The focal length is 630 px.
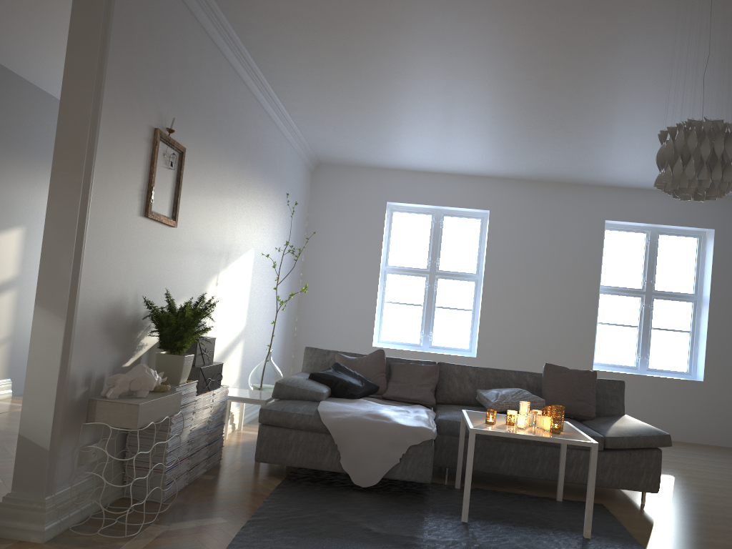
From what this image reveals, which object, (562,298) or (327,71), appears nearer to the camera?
(327,71)

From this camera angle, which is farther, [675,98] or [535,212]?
[535,212]

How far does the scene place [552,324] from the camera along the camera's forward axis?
7.24 meters

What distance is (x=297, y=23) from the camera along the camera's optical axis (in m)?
3.89

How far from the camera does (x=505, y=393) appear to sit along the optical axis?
4.63 meters

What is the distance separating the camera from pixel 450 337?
7.58 m

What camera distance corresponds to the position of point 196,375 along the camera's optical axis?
362 cm

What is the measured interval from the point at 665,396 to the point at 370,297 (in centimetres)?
349

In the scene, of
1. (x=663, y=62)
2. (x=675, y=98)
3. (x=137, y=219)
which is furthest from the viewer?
(x=675, y=98)

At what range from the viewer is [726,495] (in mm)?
4675

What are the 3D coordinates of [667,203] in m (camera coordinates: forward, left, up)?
(7.20, -3.42, 0.92)

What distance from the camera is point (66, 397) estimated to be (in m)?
2.69

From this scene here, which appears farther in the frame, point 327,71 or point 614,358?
point 614,358

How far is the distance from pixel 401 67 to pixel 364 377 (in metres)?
2.24

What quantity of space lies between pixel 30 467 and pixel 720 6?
12.8 ft

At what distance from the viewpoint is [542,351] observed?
723 centimetres

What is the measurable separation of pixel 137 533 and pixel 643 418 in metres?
5.97

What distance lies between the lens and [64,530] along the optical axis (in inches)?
107

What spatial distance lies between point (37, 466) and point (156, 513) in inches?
24.6

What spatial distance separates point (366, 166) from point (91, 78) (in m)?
4.91

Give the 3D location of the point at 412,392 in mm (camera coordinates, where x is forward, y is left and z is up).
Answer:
(4828, -357, -819)

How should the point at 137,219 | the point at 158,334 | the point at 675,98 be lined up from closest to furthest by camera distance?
the point at 137,219
the point at 158,334
the point at 675,98

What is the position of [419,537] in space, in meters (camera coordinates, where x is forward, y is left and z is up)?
(3.06, -0.26, -1.23)
